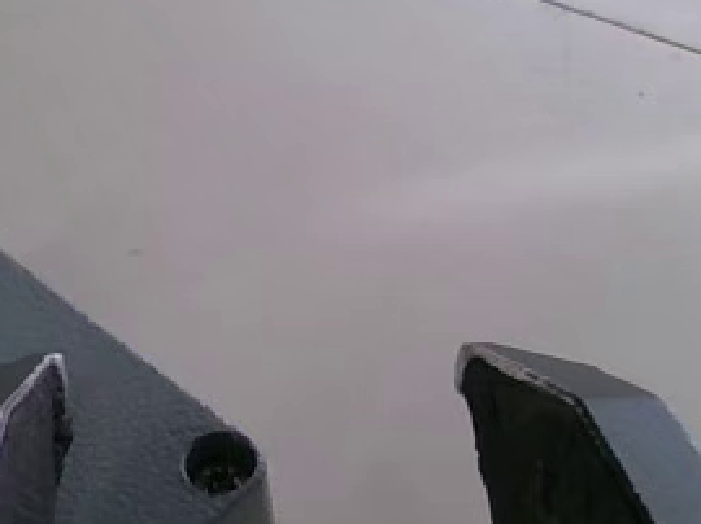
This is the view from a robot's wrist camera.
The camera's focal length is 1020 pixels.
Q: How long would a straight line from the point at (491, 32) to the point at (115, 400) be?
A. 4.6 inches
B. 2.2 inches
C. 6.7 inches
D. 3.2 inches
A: C
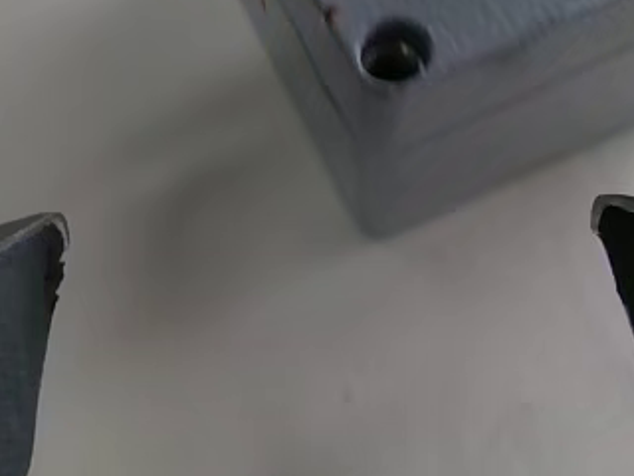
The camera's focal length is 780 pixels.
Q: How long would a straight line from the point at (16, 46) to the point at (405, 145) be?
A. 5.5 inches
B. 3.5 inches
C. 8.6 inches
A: B
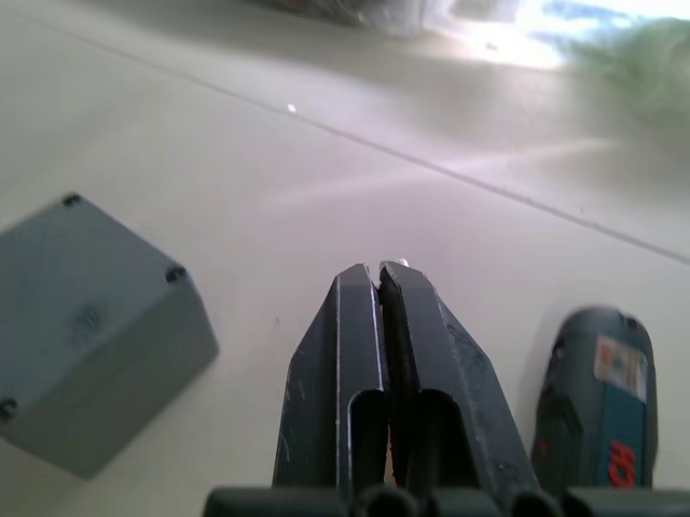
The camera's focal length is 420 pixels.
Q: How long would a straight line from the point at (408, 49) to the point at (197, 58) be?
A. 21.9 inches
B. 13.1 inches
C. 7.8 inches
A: C
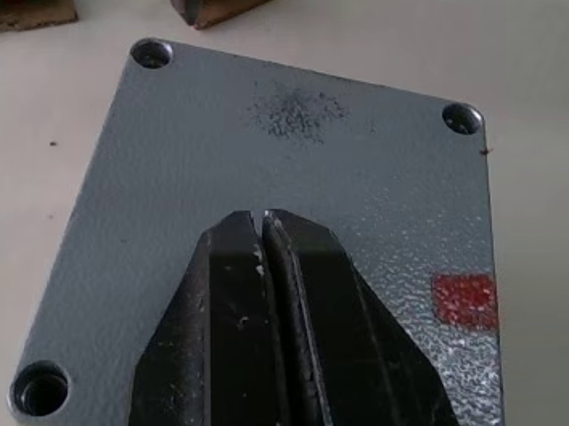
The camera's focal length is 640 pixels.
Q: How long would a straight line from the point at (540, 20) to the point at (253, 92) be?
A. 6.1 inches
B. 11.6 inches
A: A
